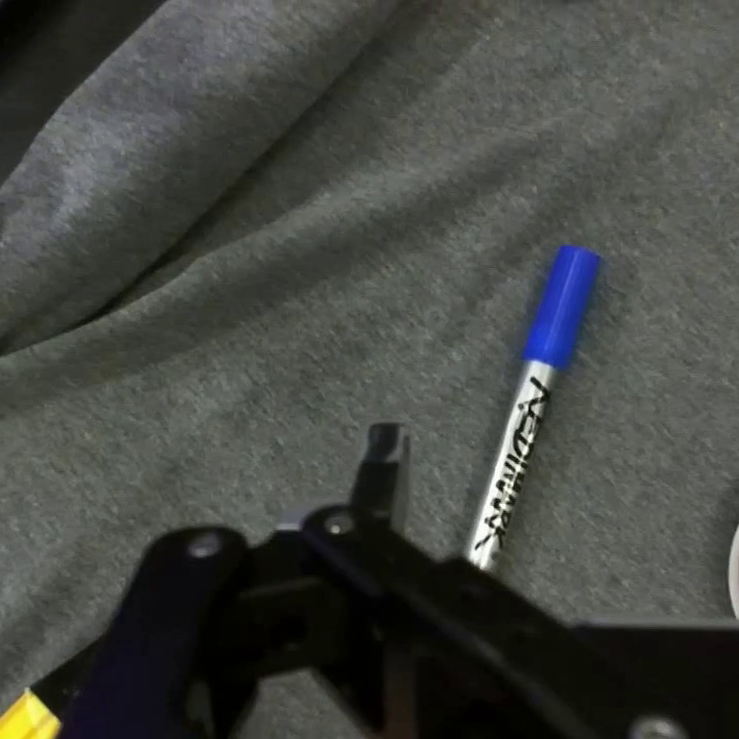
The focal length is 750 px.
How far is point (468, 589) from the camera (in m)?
0.092
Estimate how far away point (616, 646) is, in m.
0.087
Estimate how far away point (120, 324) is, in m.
0.268
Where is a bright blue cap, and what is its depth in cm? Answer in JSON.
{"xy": [552, 340], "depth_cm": 27.6}
